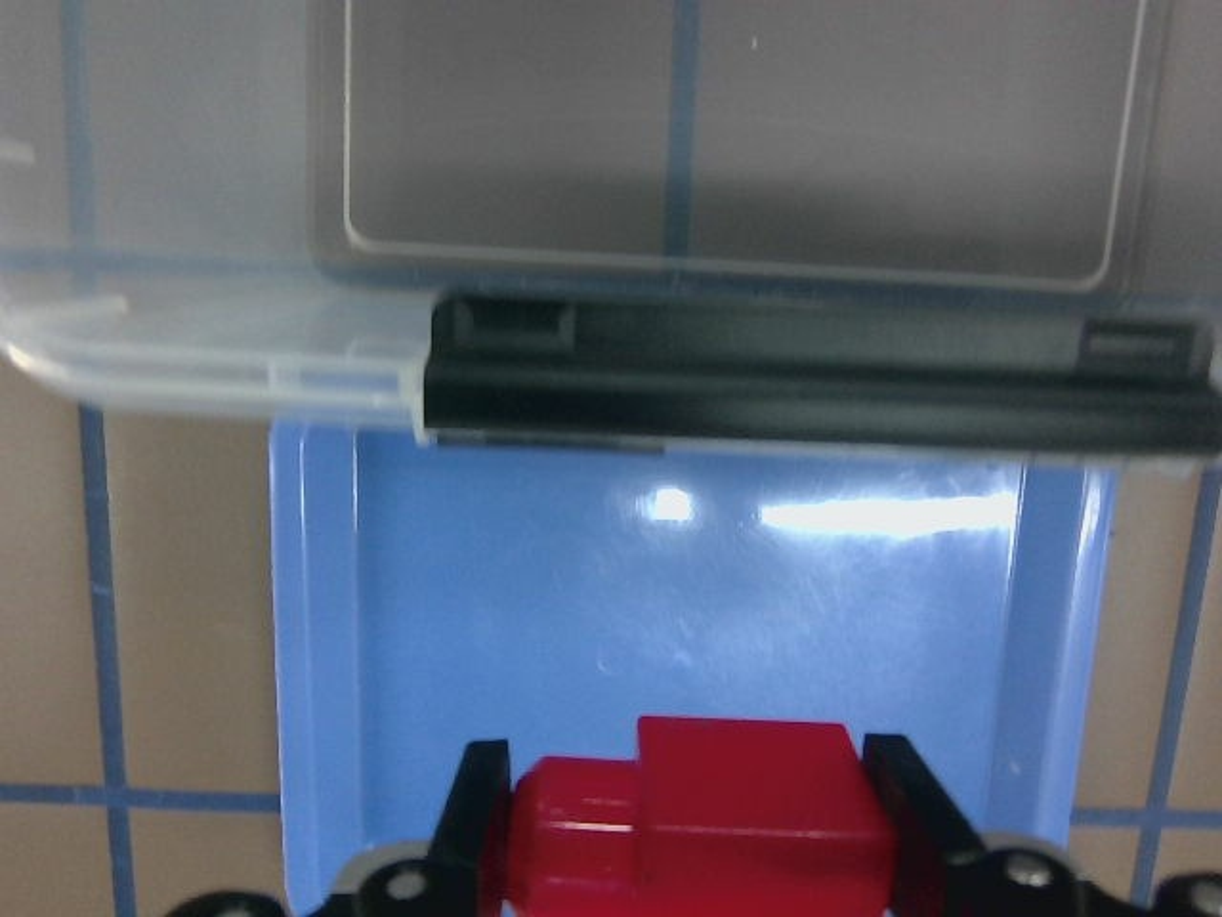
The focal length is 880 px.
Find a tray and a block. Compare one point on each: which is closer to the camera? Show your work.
Tray: pixel (669, 593), depth ≈ 38.0 cm
Block: pixel (697, 820), depth ≈ 13.2 cm
Comparison: 13.2 < 38.0
Closer: block
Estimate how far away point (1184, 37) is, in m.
0.345
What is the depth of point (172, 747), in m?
0.387
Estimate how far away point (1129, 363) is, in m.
0.196
